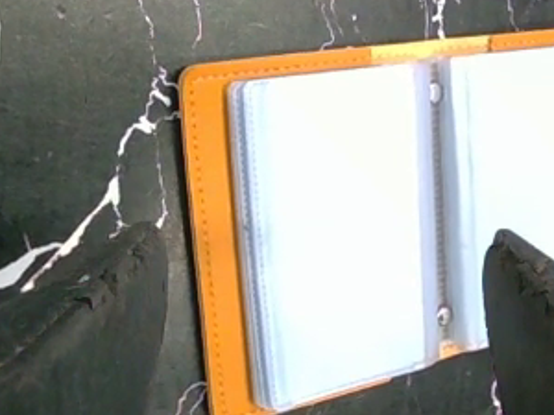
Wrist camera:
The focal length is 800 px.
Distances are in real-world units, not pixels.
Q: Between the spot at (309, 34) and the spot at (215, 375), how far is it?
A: 3.9 inches.
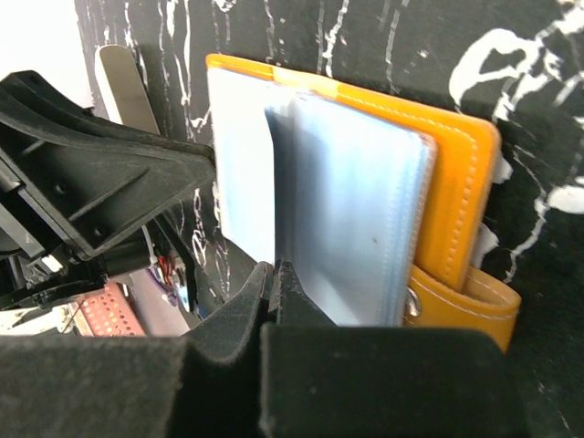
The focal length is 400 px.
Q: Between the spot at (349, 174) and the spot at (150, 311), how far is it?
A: 24.0 inches.
